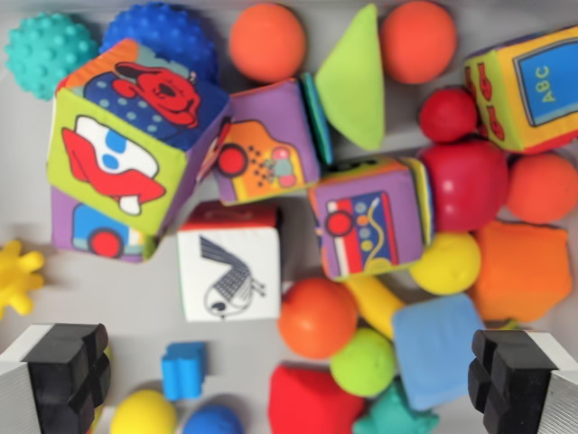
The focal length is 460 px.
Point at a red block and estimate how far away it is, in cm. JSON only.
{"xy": [312, 402], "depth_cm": 42.9}
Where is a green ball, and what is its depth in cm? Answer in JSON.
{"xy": [366, 362], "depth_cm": 41.2}
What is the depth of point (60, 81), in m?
0.252
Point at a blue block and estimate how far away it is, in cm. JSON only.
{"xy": [438, 348], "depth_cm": 38.5}
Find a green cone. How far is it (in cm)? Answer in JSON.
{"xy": [354, 77], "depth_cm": 32.5}
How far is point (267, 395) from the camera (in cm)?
47.6
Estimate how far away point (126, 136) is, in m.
0.252
